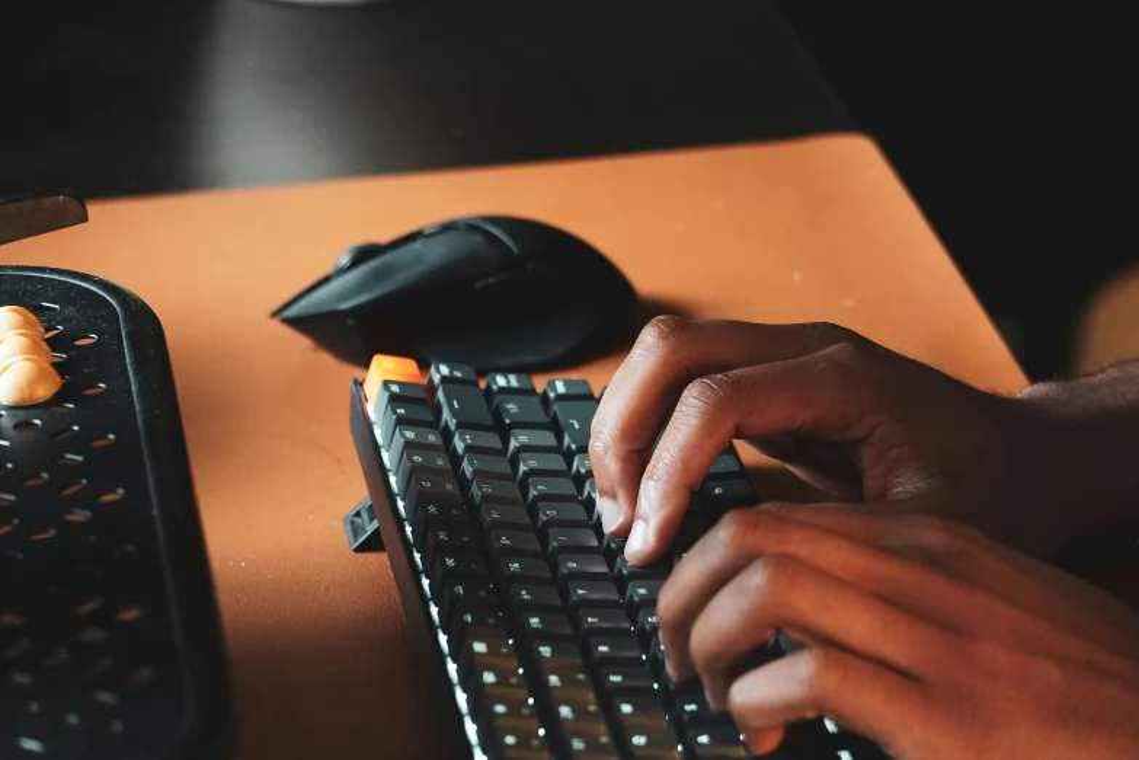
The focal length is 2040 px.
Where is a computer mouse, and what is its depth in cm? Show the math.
Location: (469, 296)
Edge pixels: (274, 313), (634, 293)
Apparent span = sqrt((634 - 274)**2 + (313 - 293)**2) = 361 px
Physical span ~ 11.5 cm
Depth = focal length * physical span / apparent span = 2040 * 11.5 / 361 = 65.0 cm
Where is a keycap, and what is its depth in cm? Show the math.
Location: (512, 737)
Edge pixels: (479, 727), (547, 747)
Apparent span = sqrt((547 - 479)**2 + (747 - 727)**2) = 71 px
Physical span ~ 1.7 cm
Depth = focal length * physical span / apparent span = 2040 * 1.7 / 71 = 48.8 cm
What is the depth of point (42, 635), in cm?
44.1
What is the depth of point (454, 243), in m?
0.652
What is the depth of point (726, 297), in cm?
69.0
